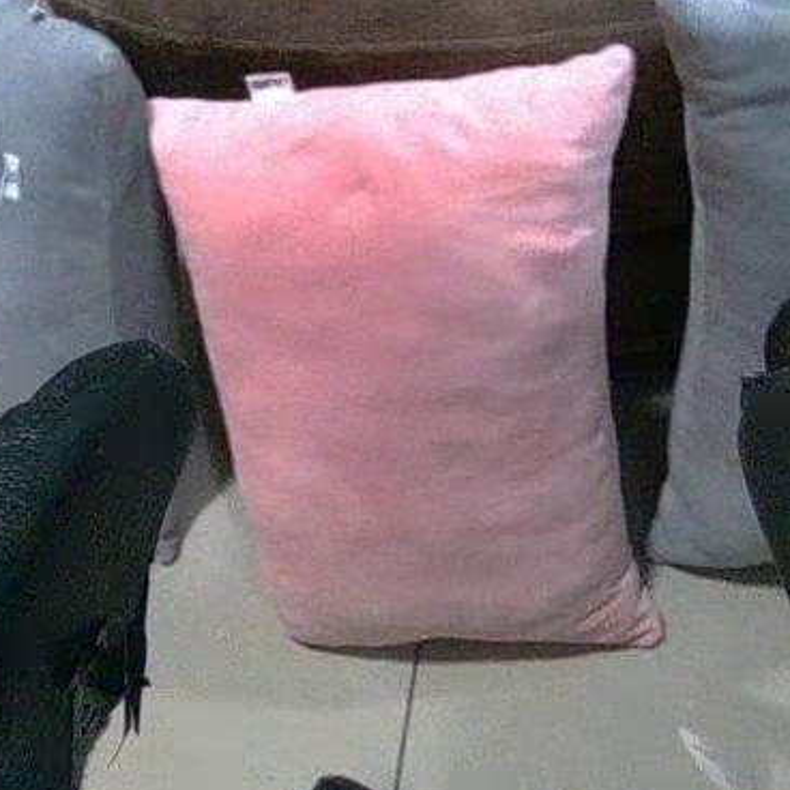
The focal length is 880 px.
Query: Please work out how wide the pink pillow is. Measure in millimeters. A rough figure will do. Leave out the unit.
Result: 237
